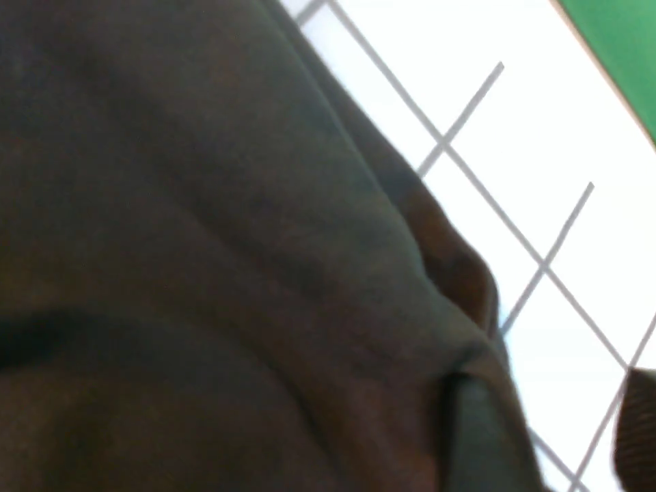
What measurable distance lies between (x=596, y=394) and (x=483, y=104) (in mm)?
85

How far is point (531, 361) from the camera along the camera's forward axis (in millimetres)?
161

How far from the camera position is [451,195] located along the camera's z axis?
15.5 centimetres

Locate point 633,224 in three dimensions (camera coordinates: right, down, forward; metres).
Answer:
(0.091, -0.006, 0.185)

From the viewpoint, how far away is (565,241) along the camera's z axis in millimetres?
171

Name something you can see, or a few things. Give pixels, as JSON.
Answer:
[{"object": "shirt", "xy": [152, 239]}]

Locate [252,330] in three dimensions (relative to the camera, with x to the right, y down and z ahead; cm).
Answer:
(-1.5, 1.7, 12.4)

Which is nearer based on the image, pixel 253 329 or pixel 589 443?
pixel 253 329

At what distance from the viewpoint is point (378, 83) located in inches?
5.84

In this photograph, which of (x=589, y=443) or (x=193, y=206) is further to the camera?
(x=589, y=443)

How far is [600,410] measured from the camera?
17.1 centimetres

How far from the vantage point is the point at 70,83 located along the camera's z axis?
0.112m

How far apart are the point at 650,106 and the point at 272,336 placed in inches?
5.47

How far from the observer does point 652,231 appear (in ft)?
0.620

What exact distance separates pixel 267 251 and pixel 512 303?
0.235ft

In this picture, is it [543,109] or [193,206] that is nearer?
[193,206]

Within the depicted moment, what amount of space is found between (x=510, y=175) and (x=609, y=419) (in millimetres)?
73

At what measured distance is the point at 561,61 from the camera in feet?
0.585
